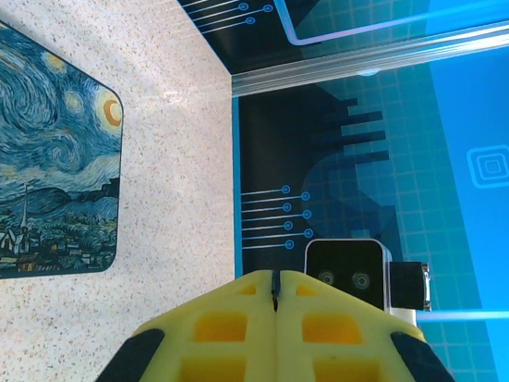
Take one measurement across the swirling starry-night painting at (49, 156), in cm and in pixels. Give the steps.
Real size: about 12.8 cm
Opposite edges: (49, 52), (49, 275)
Size in the image = 275 - 52 = 223 px
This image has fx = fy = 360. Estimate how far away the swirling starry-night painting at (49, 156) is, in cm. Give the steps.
Depth = focal length * real size / size in the image = 360 * 12.8 / 223 = 20.7 cm
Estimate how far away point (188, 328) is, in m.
0.064
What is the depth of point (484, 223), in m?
0.621
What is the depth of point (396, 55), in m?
0.740
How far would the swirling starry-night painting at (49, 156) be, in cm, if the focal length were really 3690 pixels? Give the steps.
Depth = focal length * real size / size in the image = 3690 * 12.8 / 223 = 211.8 cm
